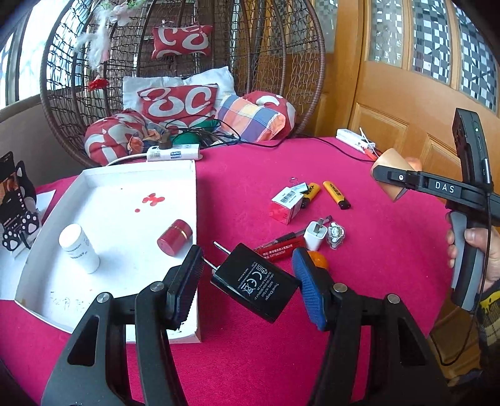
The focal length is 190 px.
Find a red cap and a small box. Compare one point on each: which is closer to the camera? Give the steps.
Red cap: pixel (174, 237), depth: about 21.6 cm
Small box: pixel (286, 205), depth: about 27.4 cm
Compare the depths: 21.6 < 27.4
Closer: red cap
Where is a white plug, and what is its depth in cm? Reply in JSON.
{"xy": [316, 234], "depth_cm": 23.8}
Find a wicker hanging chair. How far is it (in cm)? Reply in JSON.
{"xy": [181, 65], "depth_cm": 80.9}
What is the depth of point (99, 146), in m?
0.370
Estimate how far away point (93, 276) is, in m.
0.172
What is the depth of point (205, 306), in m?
0.179
